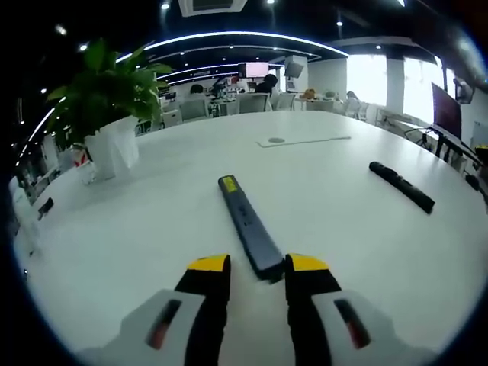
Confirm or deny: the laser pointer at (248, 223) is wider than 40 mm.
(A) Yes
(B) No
B
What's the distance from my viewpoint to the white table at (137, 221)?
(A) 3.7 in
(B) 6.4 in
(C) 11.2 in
B
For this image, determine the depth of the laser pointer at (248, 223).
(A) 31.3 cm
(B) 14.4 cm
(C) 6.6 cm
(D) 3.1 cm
B
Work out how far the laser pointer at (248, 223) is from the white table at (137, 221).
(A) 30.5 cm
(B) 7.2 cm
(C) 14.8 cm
C
